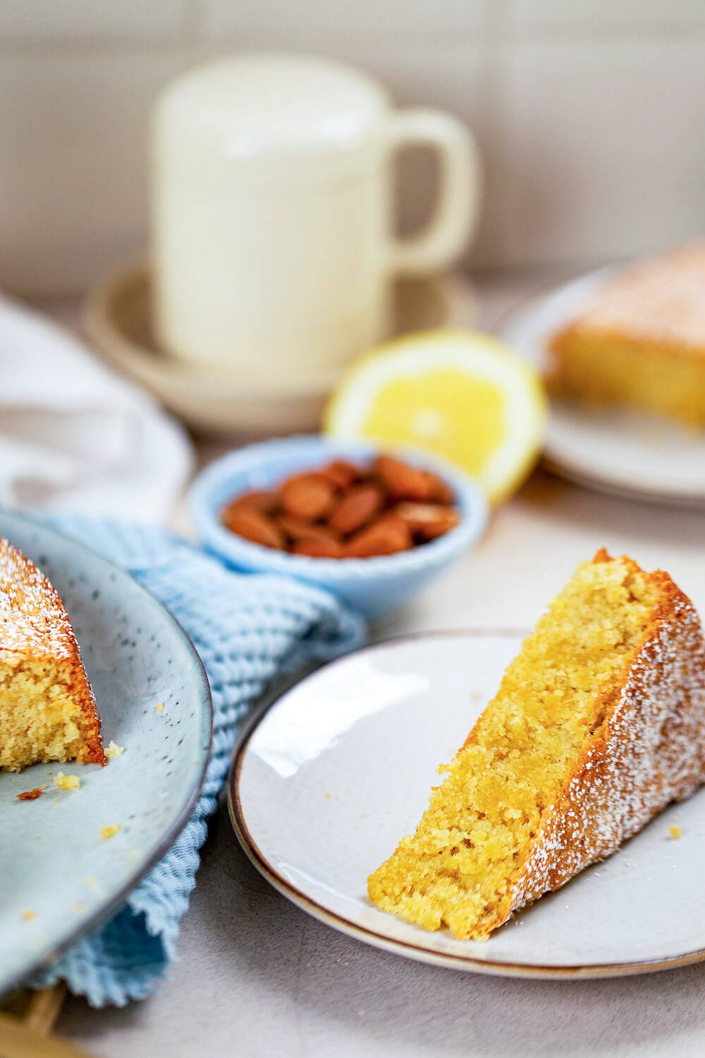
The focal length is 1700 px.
**Farther one, the light blue bowl or the half lemon?**
the half lemon

**So how long's the half lemon?**
roughly 6.8 centimetres

**How much length does the almond located at (410, 482) have?**
roughly 2.5 centimetres

**Decide: the beige saucer or the light blue bowl, larger in actual size.**
the beige saucer

**Tell me how wide the white ceramic mug is.**
roughly 11.4 centimetres

**Using depth, how far is the almond located at (410, 482) from the light blue bowl located at (329, 575)?**
roughly 4.7 centimetres

**How distant is the white ceramic mug located at (291, 211) from the beige saucer located at (233, 389)?**
roughly 6.3 centimetres

**How far is the white ceramic mug from where the picture was taken?**
roughly 56.8 centimetres

